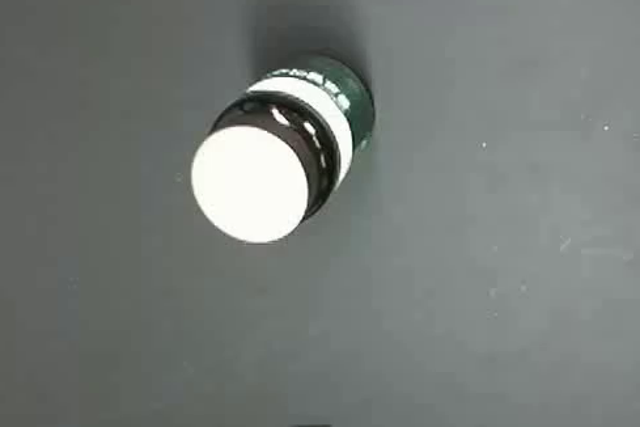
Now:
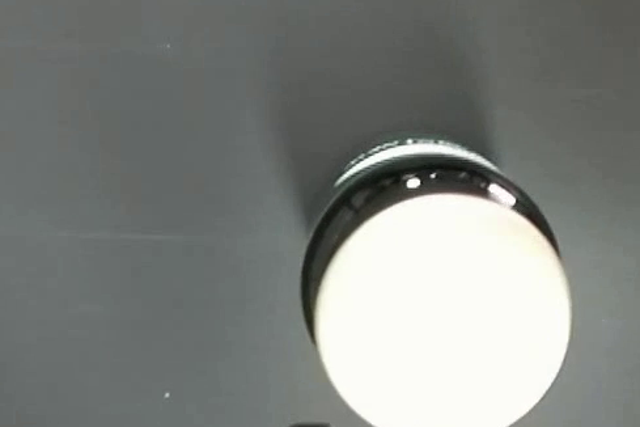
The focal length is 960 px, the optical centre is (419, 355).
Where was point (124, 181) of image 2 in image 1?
[151, 46]
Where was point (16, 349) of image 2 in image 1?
[90, 130]
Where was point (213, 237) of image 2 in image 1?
[198, 86]
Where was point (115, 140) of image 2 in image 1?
[146, 23]
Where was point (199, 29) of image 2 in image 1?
out of view
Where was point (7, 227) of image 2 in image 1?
[87, 62]
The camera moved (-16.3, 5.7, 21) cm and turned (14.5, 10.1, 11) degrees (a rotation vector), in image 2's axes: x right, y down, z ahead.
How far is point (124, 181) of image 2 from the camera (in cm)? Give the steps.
In image 1: (151, 46)
Lens distortion: small
With the camera's turn undone = (151, 46) rotated by (-14.5, -10.1, -11) degrees = (-61, 360)
Disparity in x = -61 − 124 = -185 px
Pixels from centre = -61 − 419 = -480 px
Depth = (focal length × move right − pixels from centre × move ahead) ÷ disparity = (960 × (-16.3) − (-480) × 21) ÷ (-185) = (-15648 − (-10080)) ÷ (-185) = -5568 ÷ (-185) = 30.1 cm
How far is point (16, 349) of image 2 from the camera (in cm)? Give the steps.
In image 1: (90, 130)
Lens distortion: small
With the camera's turn undone = (90, 130) rotated by (-14.5, -10.1, -11) degrees = (-121, 456)
Disparity in x = -121 − 16 = -137 px
Pixels from centre = -121 − 419 = -540 px
Depth = (focal length × move right − pixels from centre × move ahead) ÷ disparity = (960 × (-16.3) − (-540) × 21) ÷ (-137) = (-15648 − (-11340)) ÷ (-137) = -4308 ÷ (-137) = 31.4 cm
